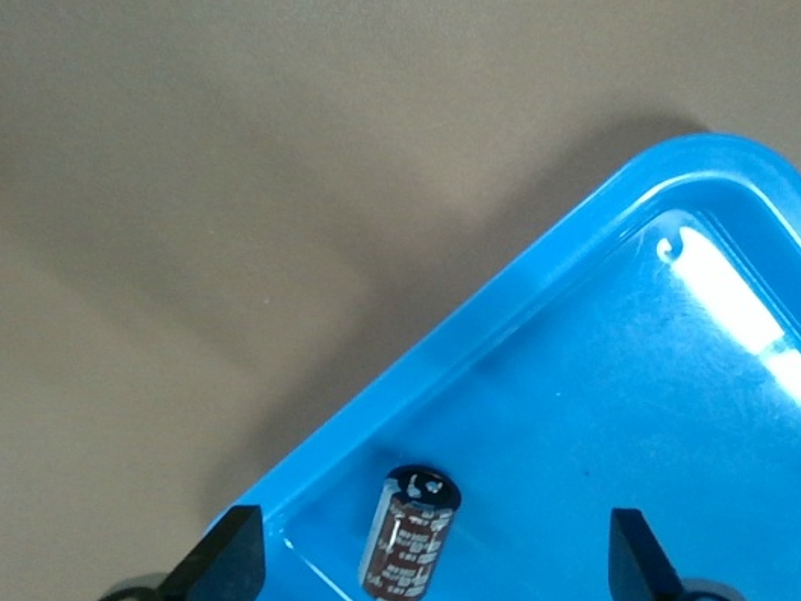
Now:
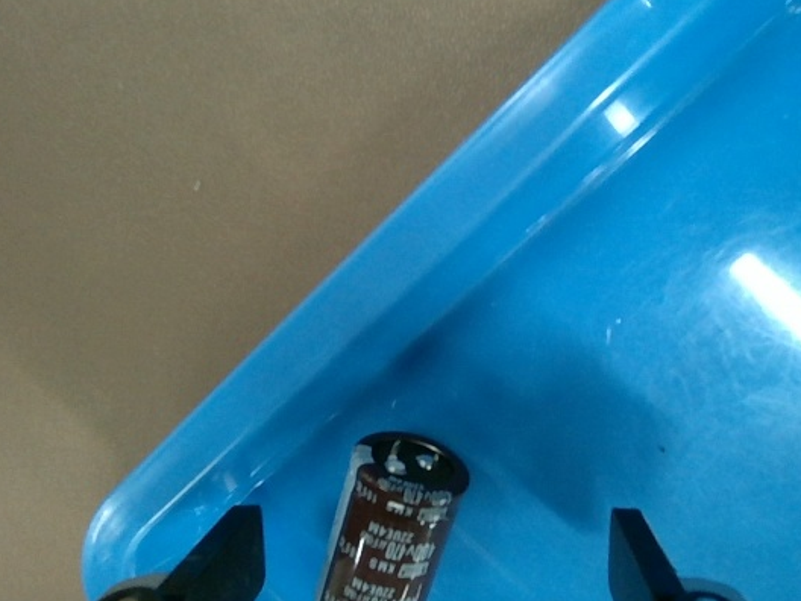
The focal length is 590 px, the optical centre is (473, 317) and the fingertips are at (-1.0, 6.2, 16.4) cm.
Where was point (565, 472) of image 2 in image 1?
[523, 489]
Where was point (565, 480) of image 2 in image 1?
[522, 494]
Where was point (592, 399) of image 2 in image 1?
[541, 442]
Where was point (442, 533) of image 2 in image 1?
[445, 533]
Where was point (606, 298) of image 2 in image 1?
[548, 380]
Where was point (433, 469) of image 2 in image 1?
[438, 492]
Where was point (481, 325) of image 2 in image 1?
[468, 396]
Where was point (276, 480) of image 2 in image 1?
[323, 499]
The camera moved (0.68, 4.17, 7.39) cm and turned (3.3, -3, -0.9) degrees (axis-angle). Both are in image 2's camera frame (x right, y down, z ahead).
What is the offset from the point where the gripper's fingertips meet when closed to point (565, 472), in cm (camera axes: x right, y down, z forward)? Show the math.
In image 1: (523, 489)
Lens distortion: small
Corrected for the turn = (523, 489) rotated by (-3.3, 3, 0.9) degrees = (552, 529)
Disparity in y = 529 - 472 = 57 px
Pixels from centre = 529 - 317 = 212 px
Depth = (focal length * move down - pixels from centre * move ahead) / disparity = (590 * 4.17 - 212 * 7.39) / 57 = (2460.3 - 1566.68) / 57 = 893.62 / 57 = 15.7 cm
Right of the camera = (x - centre x) * depth / focal length = (565 - 473) * 15.7 / 590 = 2.4 cm
Down from the camera = (y - centre y) * depth / focal length = (472 - 317) * 15.7 / 590 = 4.1 cm
Offset = (right, down, depth) - fingertips = (2.4, 4.1, 15.7) - (-1.0, 6.2, 16.4) = (3.4, -2.1, -0.7) cm
Between the fingers? no
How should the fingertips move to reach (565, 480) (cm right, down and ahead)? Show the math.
In image 1: (522, 494)
Lens distortion: small
Corrected for the turn = (522, 494) rotated by (-3.3, 3, 0.9) degrees = (551, 534)
Disparity in y = 534 - 480 = 54 px
Pixels from centre = 534 - 317 = 217 px
Depth = (focal length * move down - pixels from centre * move ahead) / disparity = (590 * 4.17 - 217 * 7.39) / 54 = (2460.3 - 1603.63) / 54 = 856.67 / 54 = 15.9 cm
Right of the camera = (x - centre x) * depth / focal length = (565 - 473) * 15.9 / 590 = 2.5 cm
Down from the camera = (y - centre y) * depth / focal length = (480 - 317) * 15.9 / 590 = 4.4 cm
Offset = (right, down, depth) - fingertips = (2.5, 4.4, 15.9) - (-1.0, 6.2, 16.4) = (3.5, -1.8, -0.5) cm
Between the fingers? maybe
